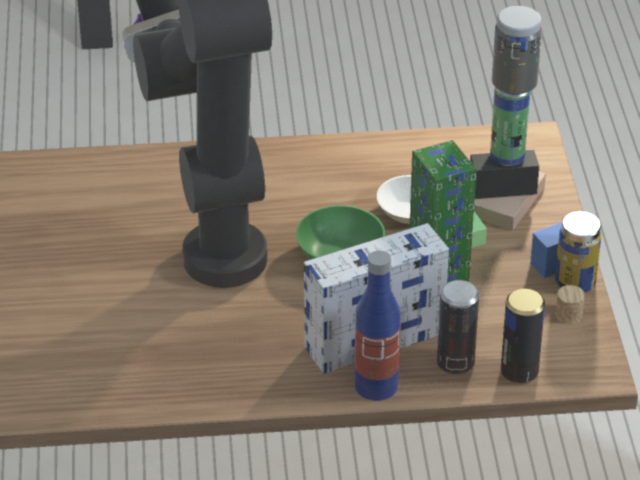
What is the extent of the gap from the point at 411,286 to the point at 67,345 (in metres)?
0.494

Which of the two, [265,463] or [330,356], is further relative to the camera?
[265,463]

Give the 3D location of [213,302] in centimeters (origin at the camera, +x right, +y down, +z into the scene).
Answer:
(-15.4, 9.0, 293.6)

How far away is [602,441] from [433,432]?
0.332 m

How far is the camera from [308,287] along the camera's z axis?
9.099 feet

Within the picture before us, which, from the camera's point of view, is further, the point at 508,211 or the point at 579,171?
the point at 579,171

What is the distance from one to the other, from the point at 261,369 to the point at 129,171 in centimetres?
49.7

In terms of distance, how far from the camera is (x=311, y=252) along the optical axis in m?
3.007

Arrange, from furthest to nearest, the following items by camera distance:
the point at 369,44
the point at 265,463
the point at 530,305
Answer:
the point at 369,44, the point at 265,463, the point at 530,305

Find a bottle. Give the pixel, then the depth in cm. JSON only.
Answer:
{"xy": [377, 333], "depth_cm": 270.1}

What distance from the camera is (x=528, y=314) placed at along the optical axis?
2720mm

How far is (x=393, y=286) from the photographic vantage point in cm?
277.8

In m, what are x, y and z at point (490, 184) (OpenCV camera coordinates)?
(0.256, -0.083, 3.060)

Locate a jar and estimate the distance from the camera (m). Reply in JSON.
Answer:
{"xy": [516, 50], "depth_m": 2.901}

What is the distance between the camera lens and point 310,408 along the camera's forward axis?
2.770m

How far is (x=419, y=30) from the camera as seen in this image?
510.2cm

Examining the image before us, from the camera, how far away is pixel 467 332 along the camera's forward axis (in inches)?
108.96

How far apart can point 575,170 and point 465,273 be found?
176.0 centimetres

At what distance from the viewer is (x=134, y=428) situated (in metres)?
2.746
